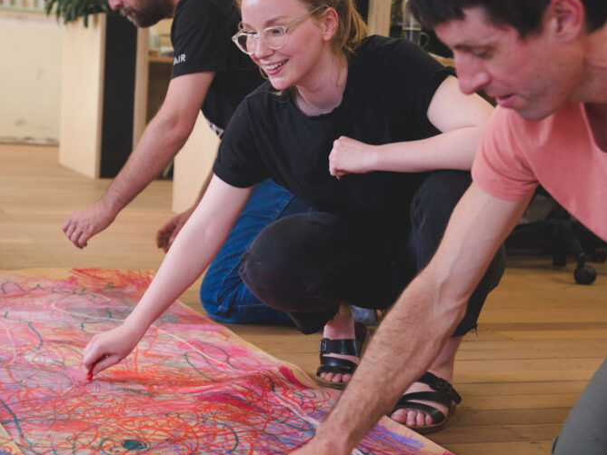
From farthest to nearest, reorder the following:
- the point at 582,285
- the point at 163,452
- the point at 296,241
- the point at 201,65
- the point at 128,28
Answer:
the point at 128,28
the point at 582,285
the point at 201,65
the point at 296,241
the point at 163,452

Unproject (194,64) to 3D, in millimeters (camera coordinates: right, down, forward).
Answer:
(-255, -383, 2082)

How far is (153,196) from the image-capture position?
455cm

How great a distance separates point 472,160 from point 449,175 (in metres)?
0.07

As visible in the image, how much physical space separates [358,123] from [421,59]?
0.52ft

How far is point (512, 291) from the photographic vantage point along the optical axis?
2.91 m

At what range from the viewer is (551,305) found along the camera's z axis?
2.73m

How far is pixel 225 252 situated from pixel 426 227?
2.88 ft

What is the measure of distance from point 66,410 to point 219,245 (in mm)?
367

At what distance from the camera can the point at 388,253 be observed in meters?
1.74

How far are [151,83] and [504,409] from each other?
14.0 feet

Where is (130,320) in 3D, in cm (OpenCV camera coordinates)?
(-28, 15, 143)

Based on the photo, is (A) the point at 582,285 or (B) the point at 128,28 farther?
(B) the point at 128,28

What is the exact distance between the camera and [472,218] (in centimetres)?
108

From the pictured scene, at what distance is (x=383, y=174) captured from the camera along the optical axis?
1.61m

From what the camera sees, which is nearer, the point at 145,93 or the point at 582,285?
the point at 582,285

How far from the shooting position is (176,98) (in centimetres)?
207

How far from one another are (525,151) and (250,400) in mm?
714

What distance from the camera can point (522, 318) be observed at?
2527 mm

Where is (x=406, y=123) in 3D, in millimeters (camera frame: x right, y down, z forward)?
(183, -186, 1601)

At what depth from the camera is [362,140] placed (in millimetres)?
1592

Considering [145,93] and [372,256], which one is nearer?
[372,256]

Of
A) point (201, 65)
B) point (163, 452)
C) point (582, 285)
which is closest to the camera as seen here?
point (163, 452)
